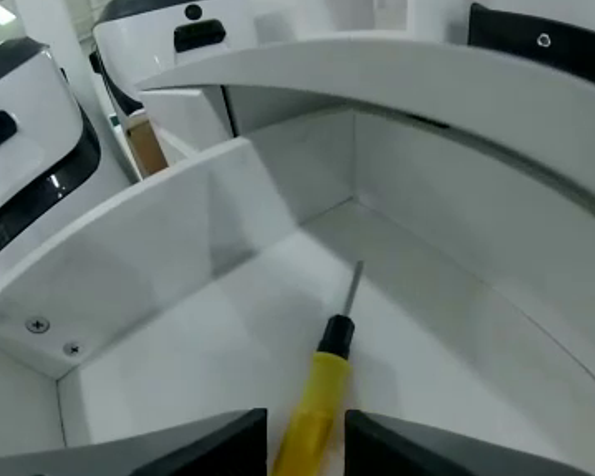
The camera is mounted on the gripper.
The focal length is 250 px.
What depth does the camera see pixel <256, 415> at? 8.0 cm
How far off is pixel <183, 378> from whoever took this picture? 10.5 cm
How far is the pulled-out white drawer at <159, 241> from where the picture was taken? 13.7 cm
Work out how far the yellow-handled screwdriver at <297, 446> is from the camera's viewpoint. 7.1 cm
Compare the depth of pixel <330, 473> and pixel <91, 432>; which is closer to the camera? pixel <330, 473>
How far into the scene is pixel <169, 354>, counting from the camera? 11.7 cm
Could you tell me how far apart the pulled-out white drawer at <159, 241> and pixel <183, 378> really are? 7.8 cm
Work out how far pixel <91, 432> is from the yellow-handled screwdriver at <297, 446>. 12.9 cm
